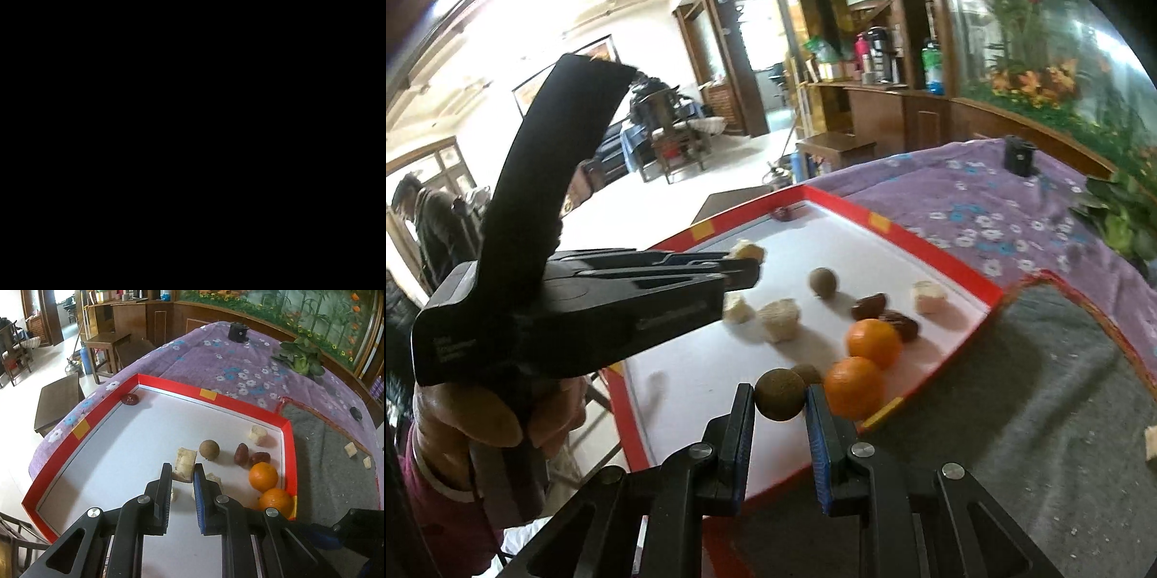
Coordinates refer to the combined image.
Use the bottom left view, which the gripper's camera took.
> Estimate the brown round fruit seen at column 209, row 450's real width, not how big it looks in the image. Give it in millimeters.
Just about 23 millimeters.
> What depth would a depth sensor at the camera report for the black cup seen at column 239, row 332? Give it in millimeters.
It's 431 millimeters away.
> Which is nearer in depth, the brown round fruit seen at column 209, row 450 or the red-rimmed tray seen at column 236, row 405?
The closer one is the brown round fruit.
